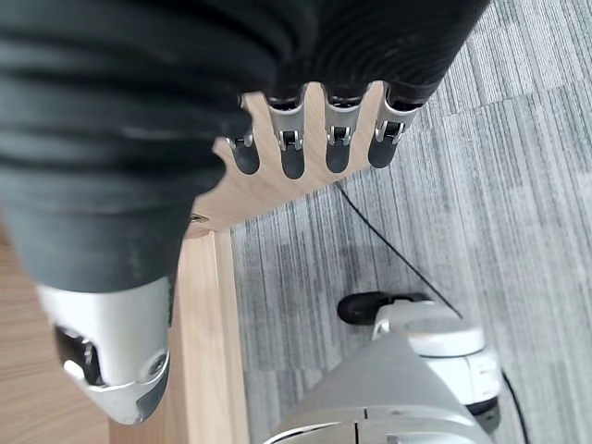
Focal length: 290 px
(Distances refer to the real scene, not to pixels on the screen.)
The estimated distance from point (580, 227) to point (290, 281) is 54.1 cm.
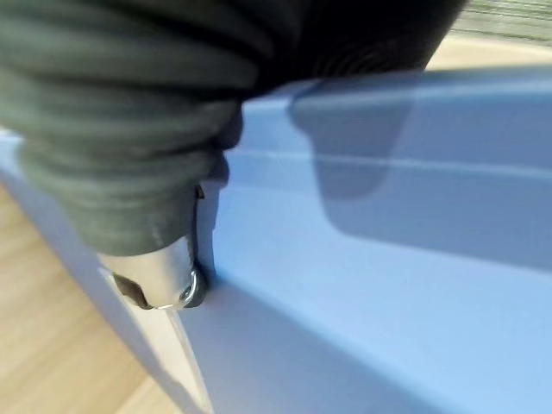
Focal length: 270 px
The estimated distance from point (425, 280) to point (380, 187) is 2.7 cm.
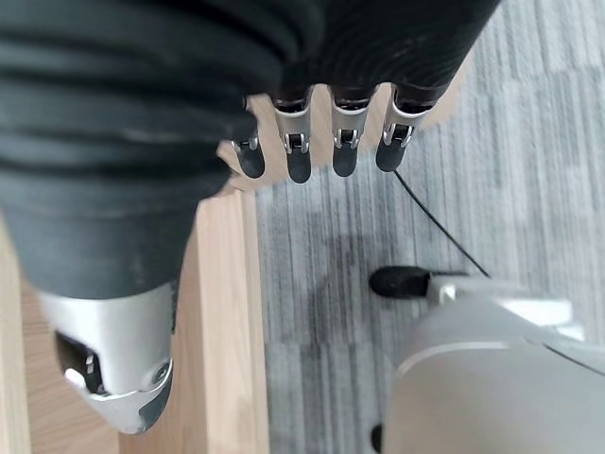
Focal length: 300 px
The estimated distance from point (347, 102) to point (374, 64) is 4.9 cm.
